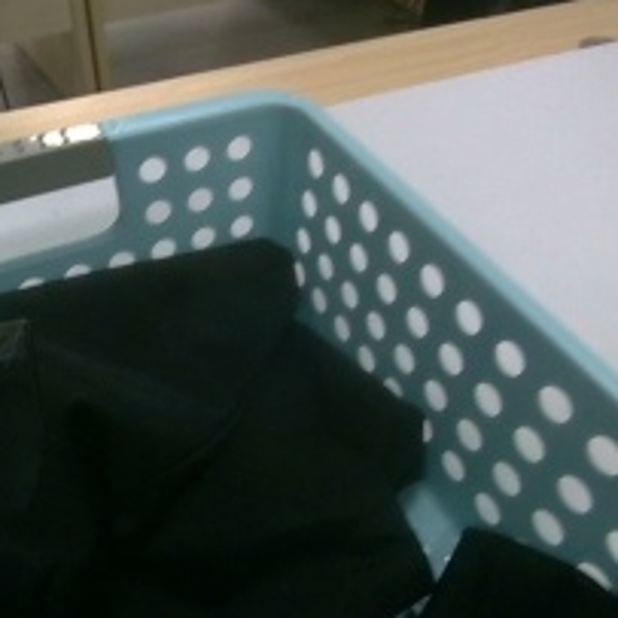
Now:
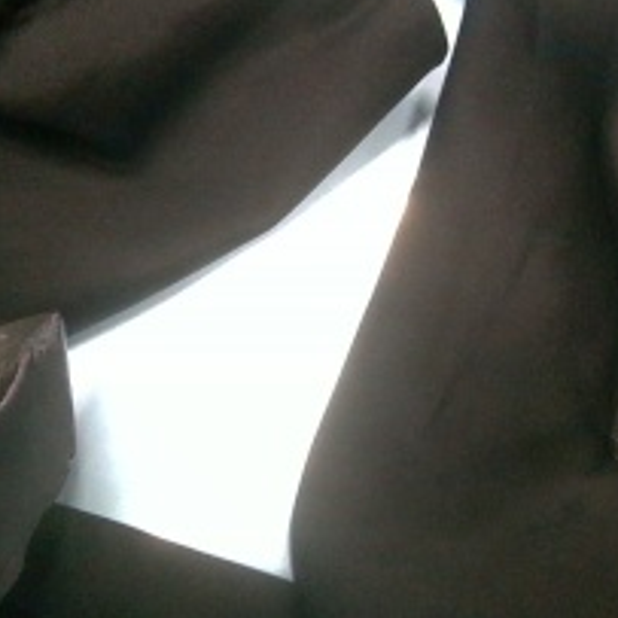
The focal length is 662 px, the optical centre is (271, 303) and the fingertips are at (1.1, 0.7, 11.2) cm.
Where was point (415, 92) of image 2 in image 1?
[408, 610]
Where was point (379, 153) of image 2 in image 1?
out of view
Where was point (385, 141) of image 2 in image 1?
out of view
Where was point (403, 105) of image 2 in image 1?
[399, 616]
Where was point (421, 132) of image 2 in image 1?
out of view
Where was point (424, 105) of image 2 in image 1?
[412, 615]
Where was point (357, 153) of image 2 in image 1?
out of view
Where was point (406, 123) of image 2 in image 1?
out of view
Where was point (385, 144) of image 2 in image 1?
out of view
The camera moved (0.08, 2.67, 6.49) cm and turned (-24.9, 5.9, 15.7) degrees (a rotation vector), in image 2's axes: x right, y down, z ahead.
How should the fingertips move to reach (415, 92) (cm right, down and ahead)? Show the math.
Same point in image 1: (408, 610)
Lens distortion: small
Corrected for the turn = (408, 610) rotated by (24.9, -5.9, -15.7) degrees = (362, 270)
Disparity in y = 270 − 92 = 178 px
Pixels from centre = 270 − 303 = -33 px
Depth = (focal length × move down − pixels from centre × move ahead) ÷ disparity = (662 × 2.67 − (-33) × 6.49) ÷ 178 = (1767.54 − (-214.17)) ÷ 178 = 1981.71 ÷ 178 = 11.1 cm
Right of the camera = (x − centre x) × depth ÷ focal length = (415 − 271) × 11.1 ÷ 662 = 2.4 cm
Down from the camera = (y − centre y) × depth ÷ focal length = (92 − 303) × 11.1 ÷ 662 = -3.5 cm
Offset = (right, down, depth) − fingertips = (2.4, -3.5, 11.1) − (1.1, 0.7, 11.2) = (1.3, -4.2, -0.1) cm
Is that point where the fingertips would close? no
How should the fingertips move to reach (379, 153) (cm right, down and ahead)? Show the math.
Same point in image 1: out of view, so can't triangulate
Estimated depth ≈ 11.6 cm
Right of the camera = (x − centre x) × depth ÷ focal length = (379 − 271) × 11.6 ÷ 662 = 1.9 cm
Down from the camera = (y − centre y) × depth ÷ focal length = (153 − 303) × 11.6 ÷ 662 = -2.6 cm
Offset = (right, down, depth) − fingertips = (1.9, -2.6, 11.6) − (1.1, 0.7, 11.2) = (0.8, -3.3, 0.4) cm
Is that point where the fingertips would close? no
